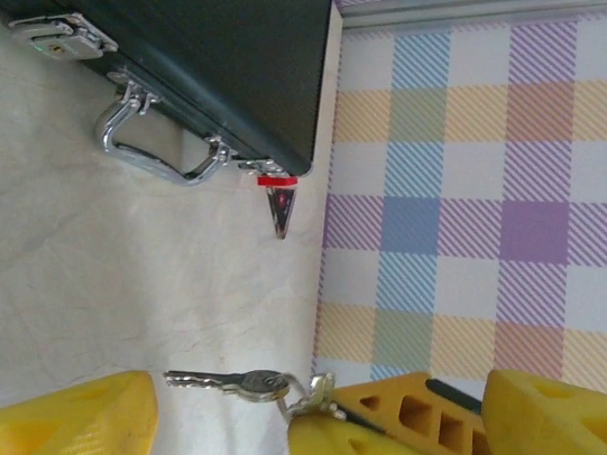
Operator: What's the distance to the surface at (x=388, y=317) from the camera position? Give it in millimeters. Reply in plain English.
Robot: From the viewpoint of this photo, the surface at (x=388, y=317) is 681 mm away.
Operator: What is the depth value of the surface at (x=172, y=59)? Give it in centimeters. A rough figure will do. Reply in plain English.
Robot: The range from the camera to the surface at (x=172, y=59) is 22 cm.
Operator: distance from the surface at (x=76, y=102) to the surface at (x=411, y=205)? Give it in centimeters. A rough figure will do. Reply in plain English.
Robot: distance from the surface at (x=76, y=102) to the surface at (x=411, y=205) is roughly 53 cm
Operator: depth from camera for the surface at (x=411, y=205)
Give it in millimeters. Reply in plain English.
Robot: From where the picture was taken, the surface at (x=411, y=205) is about 686 mm away.
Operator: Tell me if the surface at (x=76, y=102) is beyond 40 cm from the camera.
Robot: no
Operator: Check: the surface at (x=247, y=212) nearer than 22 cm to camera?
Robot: no
